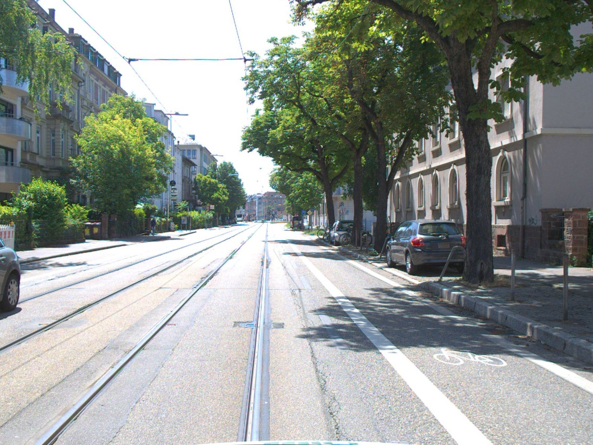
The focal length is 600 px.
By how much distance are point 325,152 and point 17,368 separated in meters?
34.7

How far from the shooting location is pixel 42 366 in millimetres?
6110

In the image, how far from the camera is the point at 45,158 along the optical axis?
45697 mm

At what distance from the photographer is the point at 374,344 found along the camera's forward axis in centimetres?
746

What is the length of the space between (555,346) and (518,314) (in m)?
1.46

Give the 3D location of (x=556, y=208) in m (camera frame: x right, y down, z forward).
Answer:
(8.23, -0.43, 19.20)

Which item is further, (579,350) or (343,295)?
(343,295)

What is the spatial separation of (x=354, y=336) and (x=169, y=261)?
1387 centimetres

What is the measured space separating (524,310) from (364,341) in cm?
345

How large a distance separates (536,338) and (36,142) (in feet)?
141

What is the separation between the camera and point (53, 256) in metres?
23.7

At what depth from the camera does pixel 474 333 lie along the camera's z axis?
8.46m

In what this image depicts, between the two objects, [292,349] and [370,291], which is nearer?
[292,349]

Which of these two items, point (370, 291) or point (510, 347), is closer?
point (510, 347)

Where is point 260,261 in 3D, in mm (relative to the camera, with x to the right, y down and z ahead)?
(-1254, 1290, 20994)

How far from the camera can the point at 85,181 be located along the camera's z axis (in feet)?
143

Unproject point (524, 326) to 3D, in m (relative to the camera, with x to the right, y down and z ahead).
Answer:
(3.40, 1.47, 9.03)

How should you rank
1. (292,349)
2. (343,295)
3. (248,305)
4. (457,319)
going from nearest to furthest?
(292,349)
(457,319)
(248,305)
(343,295)

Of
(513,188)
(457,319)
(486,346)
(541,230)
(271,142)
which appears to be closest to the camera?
(486,346)

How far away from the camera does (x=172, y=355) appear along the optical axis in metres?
6.69

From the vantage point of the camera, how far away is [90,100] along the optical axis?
58.1 metres

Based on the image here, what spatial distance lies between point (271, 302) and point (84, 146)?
39042mm

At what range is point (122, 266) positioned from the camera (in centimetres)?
1920
